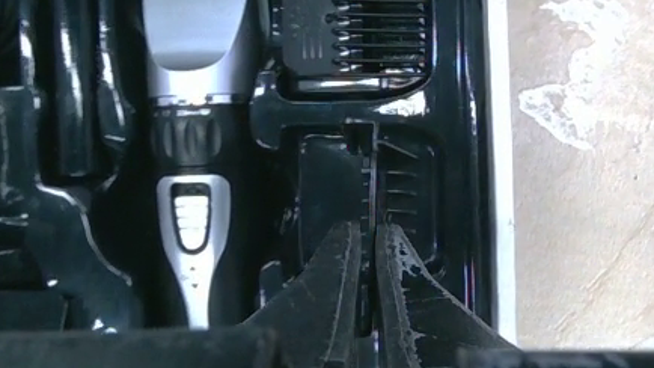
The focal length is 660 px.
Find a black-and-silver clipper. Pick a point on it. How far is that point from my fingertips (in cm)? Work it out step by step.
Where the fingertips would meet: pixel (371, 246), depth ≈ 14.8 cm
Black-and-silver clipper: pixel (201, 15), depth ≈ 21.9 cm
Forward = object depth − fingertip depth = 21.9 − 14.8 = 7.1 cm
Right of the fingertips ≈ -5.8 cm
Down from the fingertips ≈ -6.4 cm
Total distance = √(forward² + right² + down²) = √(7.1² + (-5.8)² + (-6.4)²) = 11.2 cm
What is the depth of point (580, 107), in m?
0.254
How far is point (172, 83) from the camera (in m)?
0.216
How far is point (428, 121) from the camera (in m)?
0.204
